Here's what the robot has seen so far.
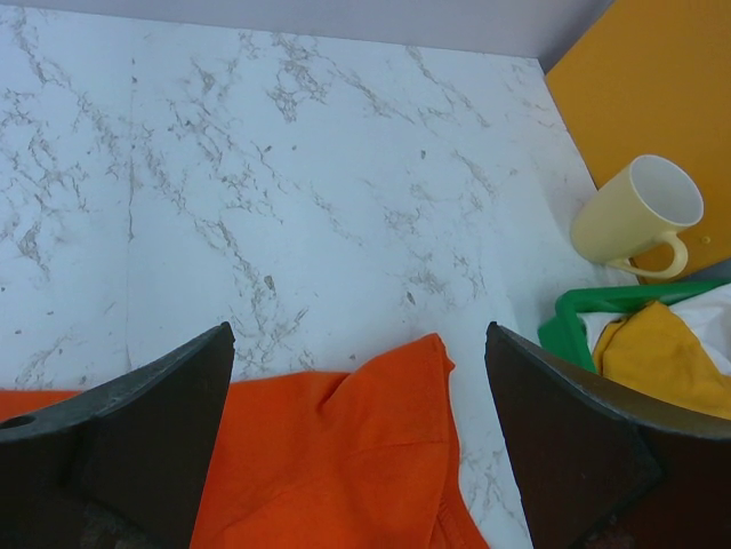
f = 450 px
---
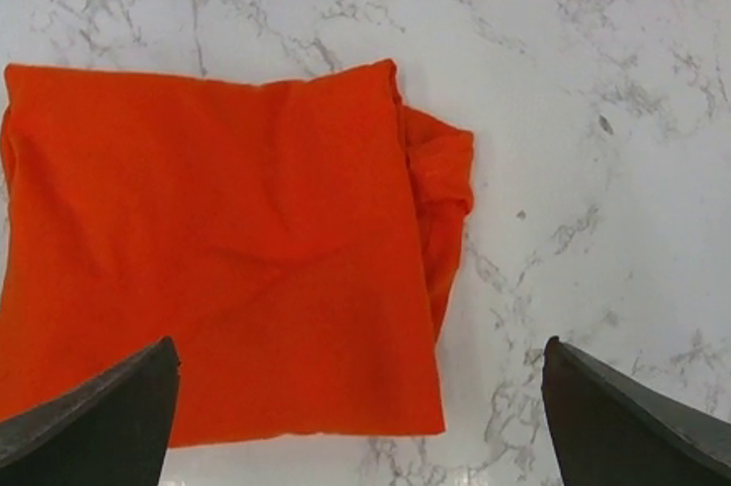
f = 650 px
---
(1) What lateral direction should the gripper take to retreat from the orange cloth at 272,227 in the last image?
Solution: Right.
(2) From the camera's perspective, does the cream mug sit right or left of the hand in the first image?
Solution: Right.
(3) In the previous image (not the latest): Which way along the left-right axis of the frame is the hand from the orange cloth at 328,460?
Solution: Right.
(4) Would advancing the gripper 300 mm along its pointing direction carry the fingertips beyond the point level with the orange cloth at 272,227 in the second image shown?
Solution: Yes.
